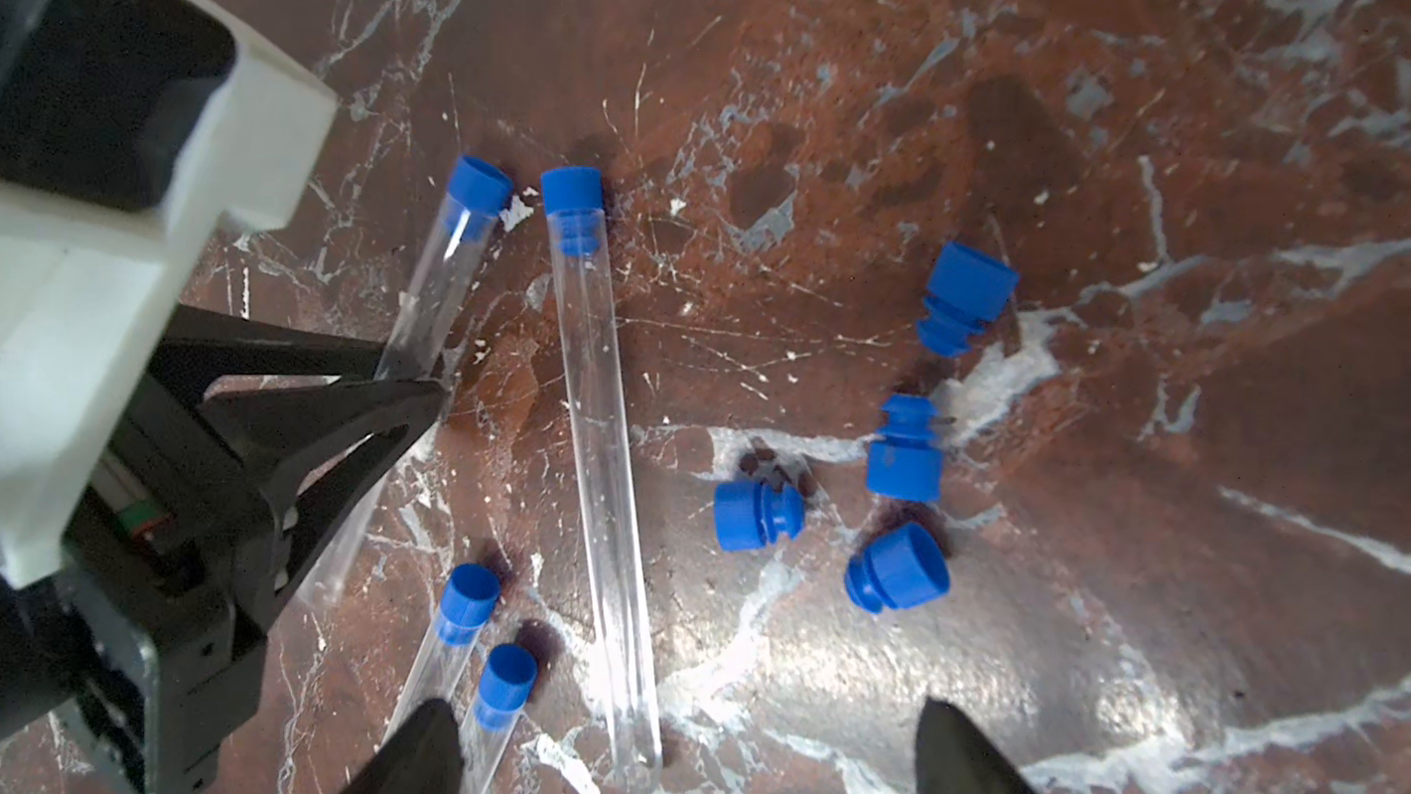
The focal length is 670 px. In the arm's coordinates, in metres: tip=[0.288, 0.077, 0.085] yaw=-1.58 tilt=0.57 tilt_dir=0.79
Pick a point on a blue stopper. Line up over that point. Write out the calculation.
Blue stopper: at (899, 575)
Where the gripper would land: (819, 538)
Error right in the image ≈ 0.021 m
Error up in the image ≈ 0.000 m
Image right, in the arm's axes = (cos(yaw), sin(yaw)) = (cos(-1.58), sin(-1.58)) = (-0.009, -1.000)
Image up, in the arm's axes = (-sin(yaw), cos(yaw)) = (1.000, -0.009)
Move = error right × image right + error up × image up = 0.021 × (-0.009, -1.000) + 0.000 × (1.000, -0.009) = (0.000, -0.021) m
New position = tip + move = (0.288, 0.077) + (0.000, -0.021) = (0.288, 0.056) m
Distance to move = √(0.000² + (-0.021)²) = 0.021 m
Already lined up (within 0.02 m)? 0.021 ≥ 0.02, so no
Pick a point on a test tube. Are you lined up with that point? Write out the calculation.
Test tube: at (575, 190)
Where the gripper would land: (819, 538)
Error right in the image ≈ -0.062 m
Error up in the image ≈ 0.081 m
Image right, in the arm's axes = (cos(yaw), sin(yaw)) = (cos(-1.58), sin(-1.58)) = (-0.009, -1.000)
Image up, in the arm's axes = (-sin(yaw), cos(yaw)) = (1.000, -0.009)
Move = error right × image right + error up × image up = -0.062 × (-0.009, -1.000) + 0.081 × (1.000, -0.009) = (0.082, 0.061) m
New position = tip + move = (0.288, 0.077) + (0.082, 0.061) = (0.370, 0.138) m
Distance to move = √(0.082² + 0.061²) = 0.102 m
Lined up (within 0.02 m)? 0.102 ≥ 0.02, so no
